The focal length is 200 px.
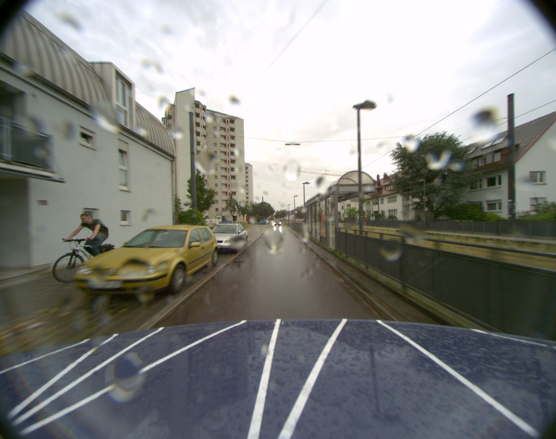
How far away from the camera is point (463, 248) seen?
373 inches

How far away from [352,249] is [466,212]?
2662cm

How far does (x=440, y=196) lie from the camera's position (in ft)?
75.9

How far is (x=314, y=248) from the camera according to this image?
1000 centimetres

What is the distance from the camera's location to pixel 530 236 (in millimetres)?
10232

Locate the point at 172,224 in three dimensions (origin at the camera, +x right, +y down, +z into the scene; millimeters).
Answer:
(-6948, 179, 12688)

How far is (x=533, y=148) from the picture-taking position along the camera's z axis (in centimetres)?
2032

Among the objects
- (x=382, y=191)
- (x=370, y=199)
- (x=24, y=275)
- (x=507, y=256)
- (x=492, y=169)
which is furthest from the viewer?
(x=370, y=199)

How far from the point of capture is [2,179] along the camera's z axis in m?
4.47

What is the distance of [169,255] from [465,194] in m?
34.6

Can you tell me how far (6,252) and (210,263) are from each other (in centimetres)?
556

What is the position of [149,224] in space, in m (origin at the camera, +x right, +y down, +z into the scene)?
(-6.98, 0.14, 10.54)

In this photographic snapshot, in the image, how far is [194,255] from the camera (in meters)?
5.13

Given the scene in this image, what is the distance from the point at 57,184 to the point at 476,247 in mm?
17251

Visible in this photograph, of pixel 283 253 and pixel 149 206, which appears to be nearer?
pixel 283 253

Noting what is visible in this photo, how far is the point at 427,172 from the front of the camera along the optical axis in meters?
28.4

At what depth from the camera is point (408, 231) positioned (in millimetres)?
17208

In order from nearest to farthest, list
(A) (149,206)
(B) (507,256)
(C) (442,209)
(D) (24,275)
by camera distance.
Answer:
1. (D) (24,275)
2. (B) (507,256)
3. (A) (149,206)
4. (C) (442,209)

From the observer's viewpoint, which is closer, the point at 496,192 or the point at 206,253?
the point at 206,253

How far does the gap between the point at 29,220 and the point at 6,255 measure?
1137 mm

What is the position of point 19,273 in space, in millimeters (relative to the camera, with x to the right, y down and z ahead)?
(-7293, 1449, 5479)

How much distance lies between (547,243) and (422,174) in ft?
59.5

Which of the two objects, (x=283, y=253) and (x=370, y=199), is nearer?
(x=283, y=253)
